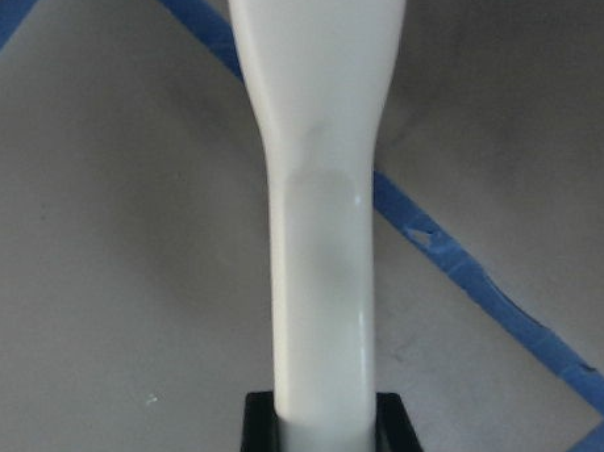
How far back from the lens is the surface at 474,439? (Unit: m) Approx. 0.228 m
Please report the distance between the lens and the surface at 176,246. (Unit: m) Approx. 0.219 m
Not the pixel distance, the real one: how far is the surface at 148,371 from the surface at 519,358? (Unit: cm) Approx. 13.3 cm
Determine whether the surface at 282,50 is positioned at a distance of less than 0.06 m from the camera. No
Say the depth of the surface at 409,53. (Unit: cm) Approx. 20.0 cm
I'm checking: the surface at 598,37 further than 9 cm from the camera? Yes
